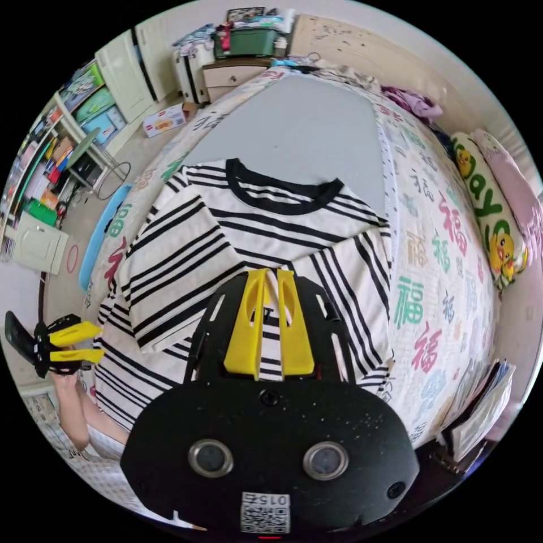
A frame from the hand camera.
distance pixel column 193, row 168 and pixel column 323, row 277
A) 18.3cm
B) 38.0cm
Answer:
B)
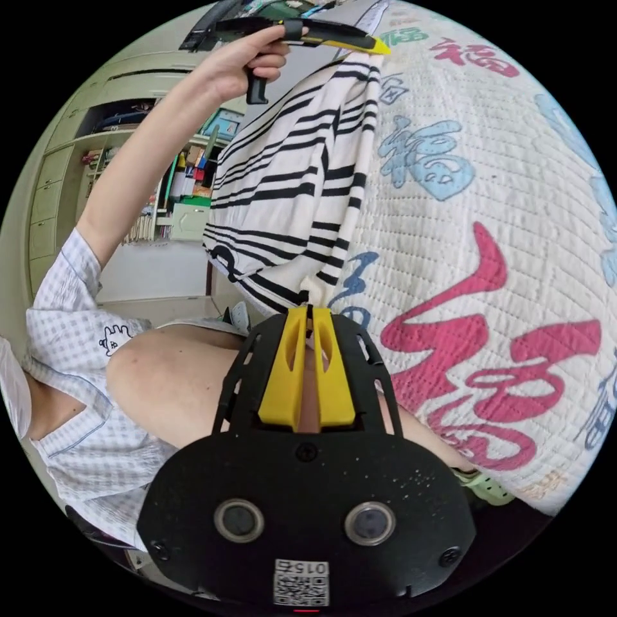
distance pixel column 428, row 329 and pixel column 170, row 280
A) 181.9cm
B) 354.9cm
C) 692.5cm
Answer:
B)
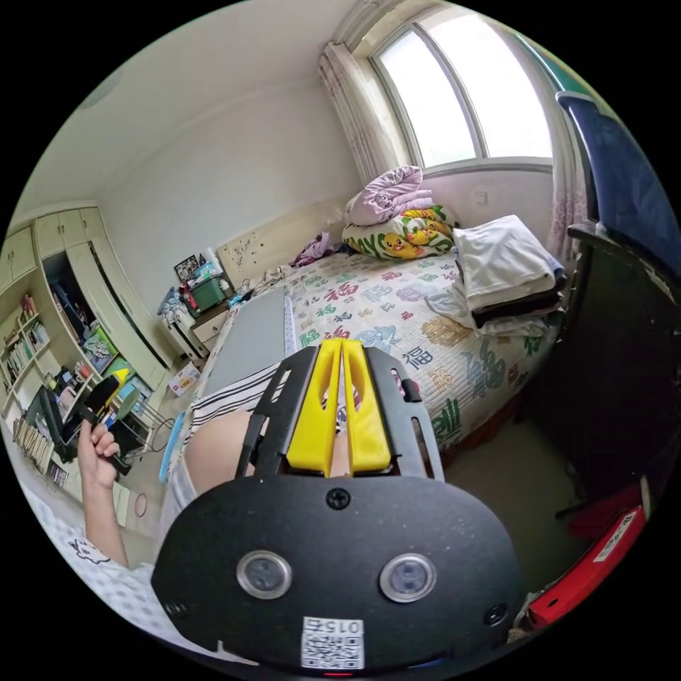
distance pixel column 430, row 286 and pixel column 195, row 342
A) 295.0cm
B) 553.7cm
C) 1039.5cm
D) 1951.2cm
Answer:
A)
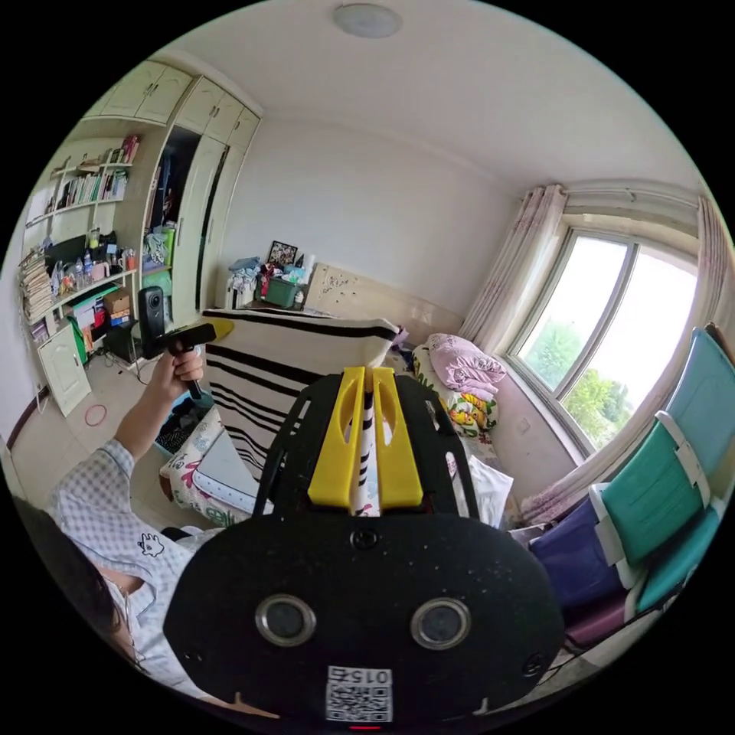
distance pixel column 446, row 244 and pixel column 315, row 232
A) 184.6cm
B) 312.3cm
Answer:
A)
